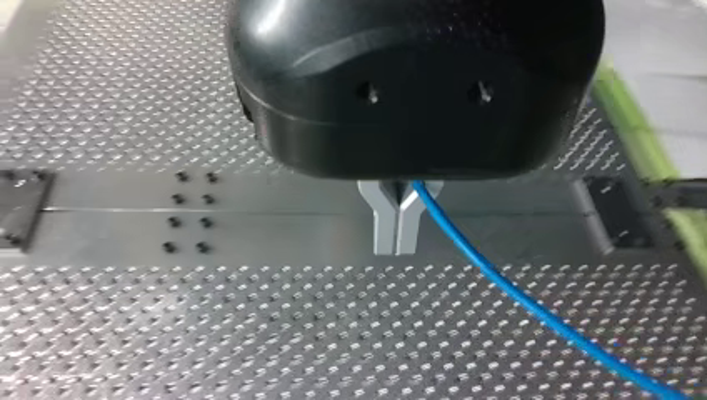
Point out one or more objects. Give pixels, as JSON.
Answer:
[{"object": "blue cable", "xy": [516, 292]}]

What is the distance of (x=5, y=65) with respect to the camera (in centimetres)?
61.8

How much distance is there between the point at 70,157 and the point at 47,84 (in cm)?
13.1

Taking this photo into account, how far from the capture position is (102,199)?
51.3cm

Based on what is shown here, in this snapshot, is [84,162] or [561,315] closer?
[561,315]

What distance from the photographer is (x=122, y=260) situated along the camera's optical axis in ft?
1.552

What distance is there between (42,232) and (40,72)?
0.248m

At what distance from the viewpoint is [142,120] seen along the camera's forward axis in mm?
586

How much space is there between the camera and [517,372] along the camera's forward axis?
0.444 m

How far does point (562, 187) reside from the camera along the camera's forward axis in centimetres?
58.5

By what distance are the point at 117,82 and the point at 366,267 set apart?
38.9 centimetres

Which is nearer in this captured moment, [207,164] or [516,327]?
[516,327]

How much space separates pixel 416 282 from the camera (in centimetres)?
48.9

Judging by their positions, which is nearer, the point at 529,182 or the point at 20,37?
the point at 529,182

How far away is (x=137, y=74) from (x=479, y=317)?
1.639ft

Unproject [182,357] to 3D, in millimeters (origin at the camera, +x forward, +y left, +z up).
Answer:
(423, 147, -118)

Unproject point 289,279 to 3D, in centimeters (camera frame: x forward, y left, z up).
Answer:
(47.8, 6.6, -6.0)

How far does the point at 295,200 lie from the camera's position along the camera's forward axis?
53.5 cm
